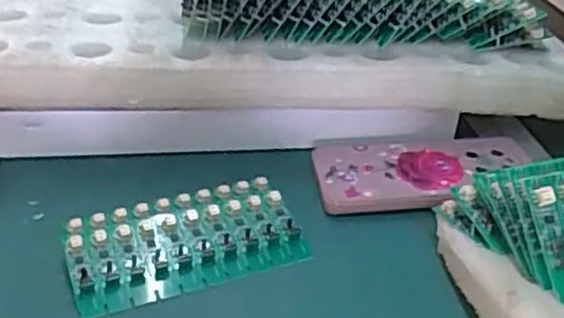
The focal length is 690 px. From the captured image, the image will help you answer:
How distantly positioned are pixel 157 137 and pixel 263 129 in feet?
0.255

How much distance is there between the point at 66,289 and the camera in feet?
1.290

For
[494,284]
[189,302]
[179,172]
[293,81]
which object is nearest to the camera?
[494,284]

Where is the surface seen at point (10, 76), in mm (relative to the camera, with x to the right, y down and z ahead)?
(-178, -54, 461)

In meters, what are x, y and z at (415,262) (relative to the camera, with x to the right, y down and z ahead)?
(0.083, 0.064, 0.426)

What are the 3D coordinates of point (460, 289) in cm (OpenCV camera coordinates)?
(10.2, 7.4, 39.1)

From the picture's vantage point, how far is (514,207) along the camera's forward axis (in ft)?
1.157

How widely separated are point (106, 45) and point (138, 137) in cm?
6.9

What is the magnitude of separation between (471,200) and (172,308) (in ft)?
0.597

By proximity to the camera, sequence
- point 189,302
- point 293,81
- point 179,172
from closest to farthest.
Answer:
point 189,302, point 293,81, point 179,172

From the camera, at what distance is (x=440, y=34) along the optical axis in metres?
0.525

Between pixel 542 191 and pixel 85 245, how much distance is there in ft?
0.845

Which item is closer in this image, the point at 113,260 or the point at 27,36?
the point at 113,260

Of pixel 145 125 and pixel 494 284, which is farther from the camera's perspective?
pixel 145 125

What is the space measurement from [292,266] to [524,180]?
15.0 centimetres

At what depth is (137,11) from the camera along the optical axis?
1.828 ft

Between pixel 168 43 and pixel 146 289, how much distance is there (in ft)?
0.632

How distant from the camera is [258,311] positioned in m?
0.390

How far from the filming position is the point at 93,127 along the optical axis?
0.496 meters

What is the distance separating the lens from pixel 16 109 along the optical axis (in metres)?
0.478

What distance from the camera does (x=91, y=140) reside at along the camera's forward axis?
1.652 ft

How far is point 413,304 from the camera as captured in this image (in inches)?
15.79
